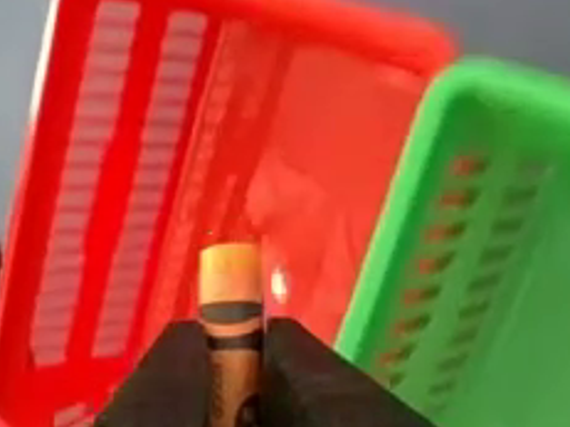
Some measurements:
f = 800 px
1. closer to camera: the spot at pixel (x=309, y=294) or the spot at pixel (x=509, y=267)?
the spot at pixel (x=509, y=267)
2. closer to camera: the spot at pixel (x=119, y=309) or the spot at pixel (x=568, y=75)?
the spot at pixel (x=568, y=75)
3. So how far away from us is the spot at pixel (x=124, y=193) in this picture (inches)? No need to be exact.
10 inches
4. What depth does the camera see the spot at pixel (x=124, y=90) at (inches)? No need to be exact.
9 inches
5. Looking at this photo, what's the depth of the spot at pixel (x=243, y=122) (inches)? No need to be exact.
10 inches
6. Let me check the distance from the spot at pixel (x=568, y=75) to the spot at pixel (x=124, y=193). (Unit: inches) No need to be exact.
5 inches
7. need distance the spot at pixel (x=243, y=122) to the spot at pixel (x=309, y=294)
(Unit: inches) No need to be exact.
2 inches
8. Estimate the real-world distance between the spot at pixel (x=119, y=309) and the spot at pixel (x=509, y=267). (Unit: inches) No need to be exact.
5 inches
